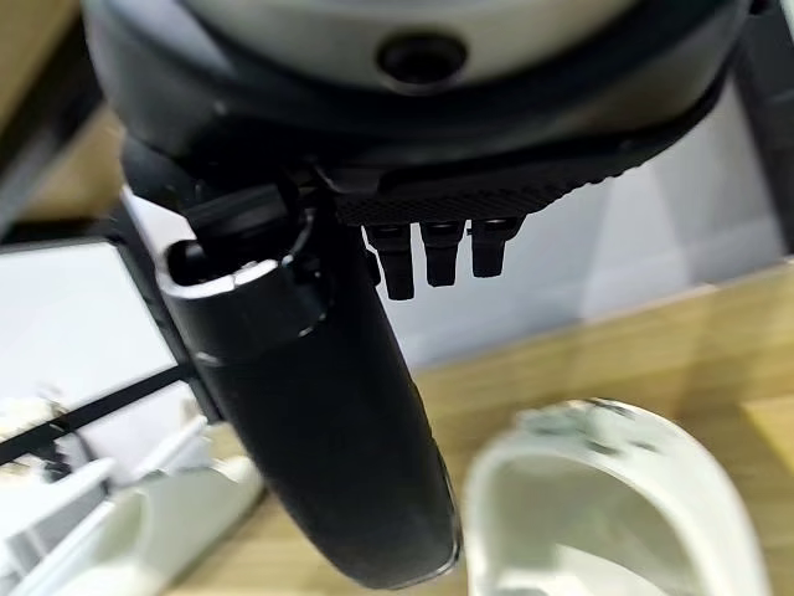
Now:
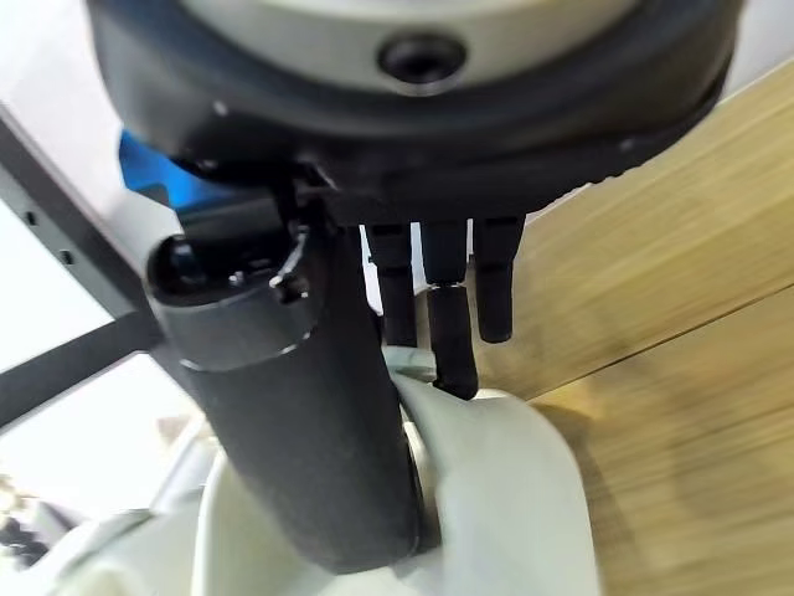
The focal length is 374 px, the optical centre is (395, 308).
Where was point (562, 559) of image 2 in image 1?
[311, 560]
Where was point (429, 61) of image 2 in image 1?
on the gripper
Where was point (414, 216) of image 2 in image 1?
on the gripper
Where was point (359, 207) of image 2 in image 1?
on the gripper
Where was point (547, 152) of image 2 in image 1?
on the gripper
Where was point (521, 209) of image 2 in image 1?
on the gripper
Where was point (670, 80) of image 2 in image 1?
on the gripper
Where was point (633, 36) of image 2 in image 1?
on the gripper
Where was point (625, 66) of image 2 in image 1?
on the gripper
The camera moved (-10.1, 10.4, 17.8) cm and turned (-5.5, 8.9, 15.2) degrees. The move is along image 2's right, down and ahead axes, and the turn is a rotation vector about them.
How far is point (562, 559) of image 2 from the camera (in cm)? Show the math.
Match in image 1: (311, 560)
Lens distortion: small
With the camera's turn undone = (311, 560) rotated by (5.5, -8.9, -15.2) degrees = (319, 538)
Parallax in x = 319 - 562 = -243 px
Pixels from centre = 319 - 395 = -76 px
Depth = (focal length * move right - pixels from centre * move ahead) / parallax = (374 * (-10.1) - (-76) * 17.8) / (-243) = (-3777.4 - (-1352.8)) / (-243) = -2424.6 / (-243) = 10.0 cm
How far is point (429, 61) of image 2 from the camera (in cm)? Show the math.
Match in image 1: it moves with the camera, so can't triangulate
Estimated depth: about 4.5 cm
